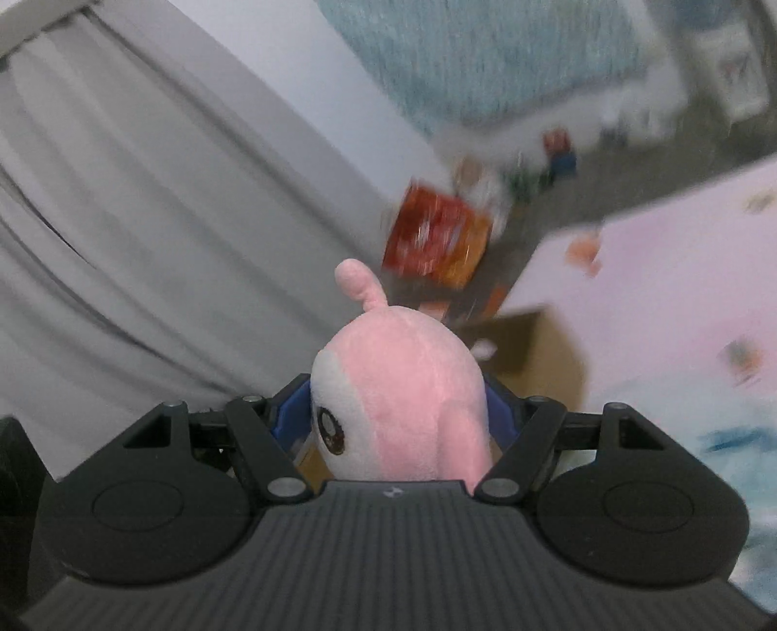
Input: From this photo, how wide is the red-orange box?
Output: 39.9 cm
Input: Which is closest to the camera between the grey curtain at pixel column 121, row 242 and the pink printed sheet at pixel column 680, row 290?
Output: The pink printed sheet
